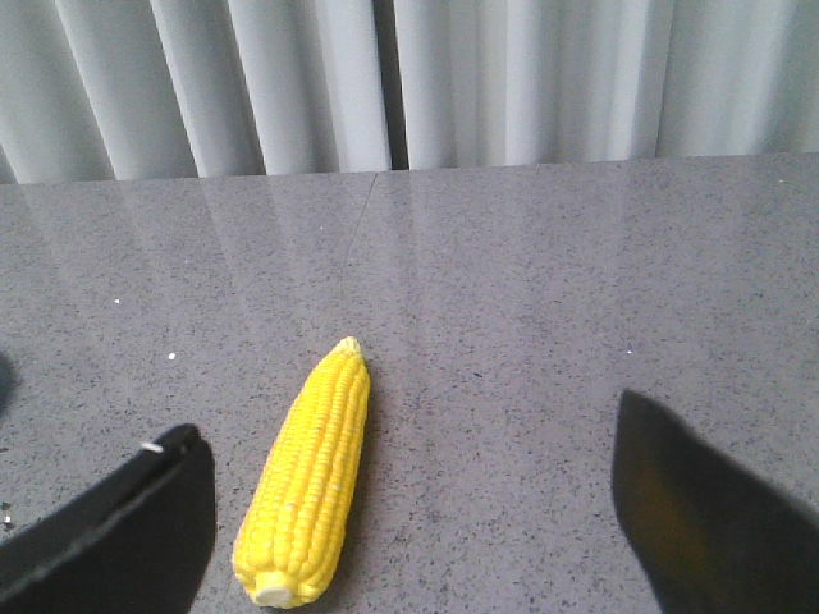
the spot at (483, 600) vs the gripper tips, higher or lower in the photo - lower
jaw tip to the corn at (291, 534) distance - 0.194 m
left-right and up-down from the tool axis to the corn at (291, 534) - 0.056 m to the left, then 0.132 m down
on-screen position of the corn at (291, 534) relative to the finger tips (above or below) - below
